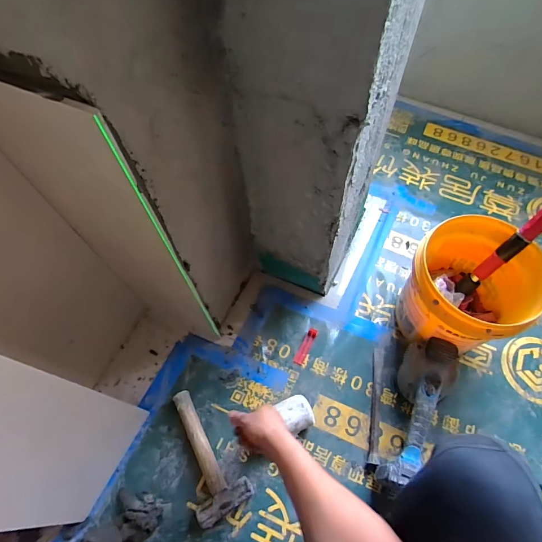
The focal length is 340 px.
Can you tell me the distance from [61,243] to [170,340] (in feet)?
1.049

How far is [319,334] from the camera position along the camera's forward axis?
2.626 feet

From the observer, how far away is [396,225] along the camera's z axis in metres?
0.928

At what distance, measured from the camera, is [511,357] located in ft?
2.390

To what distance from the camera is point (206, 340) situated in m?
0.802

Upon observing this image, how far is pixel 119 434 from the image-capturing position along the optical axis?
2.210 ft

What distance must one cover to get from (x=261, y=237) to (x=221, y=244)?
11.3cm

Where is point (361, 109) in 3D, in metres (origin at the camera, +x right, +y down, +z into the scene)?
(0.110, -0.192, 0.415)

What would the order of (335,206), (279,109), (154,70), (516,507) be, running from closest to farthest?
(516,507), (154,70), (279,109), (335,206)

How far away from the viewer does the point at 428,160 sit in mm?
1045

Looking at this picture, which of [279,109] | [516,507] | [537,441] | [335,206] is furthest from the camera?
[537,441]

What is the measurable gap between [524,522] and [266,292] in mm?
643

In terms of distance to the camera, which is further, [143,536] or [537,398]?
[537,398]

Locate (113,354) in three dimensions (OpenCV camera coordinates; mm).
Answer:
(-341, 188, 783)

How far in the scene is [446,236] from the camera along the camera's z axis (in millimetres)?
716

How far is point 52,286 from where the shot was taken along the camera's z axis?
0.576 meters

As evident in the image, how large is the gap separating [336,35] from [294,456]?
51.2 centimetres

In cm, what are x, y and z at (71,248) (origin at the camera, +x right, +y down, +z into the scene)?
(-31.6, -3.3, 59.2)

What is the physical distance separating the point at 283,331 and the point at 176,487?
0.376 m

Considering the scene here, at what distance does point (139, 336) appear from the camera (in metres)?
0.815

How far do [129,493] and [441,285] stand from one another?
0.733m

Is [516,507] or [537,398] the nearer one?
[516,507]

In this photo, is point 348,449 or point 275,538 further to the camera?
point 348,449
